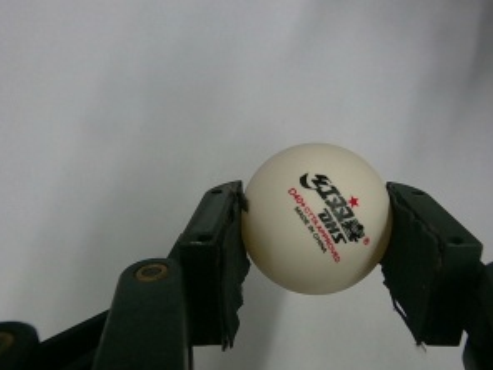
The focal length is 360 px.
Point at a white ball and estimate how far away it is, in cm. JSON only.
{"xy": [317, 220], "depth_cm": 7.1}
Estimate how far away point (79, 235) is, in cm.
16.9
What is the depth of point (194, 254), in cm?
6.9
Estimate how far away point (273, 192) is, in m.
0.075
